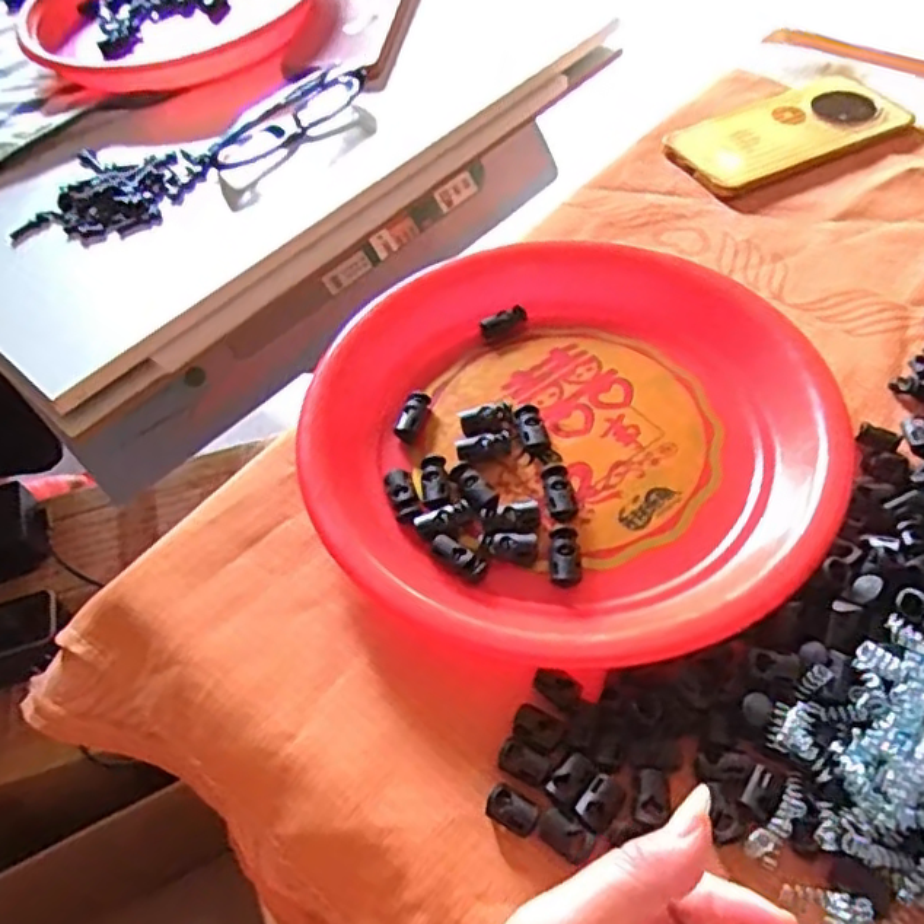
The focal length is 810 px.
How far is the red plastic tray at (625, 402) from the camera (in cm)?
41.0
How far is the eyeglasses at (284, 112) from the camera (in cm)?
57.9
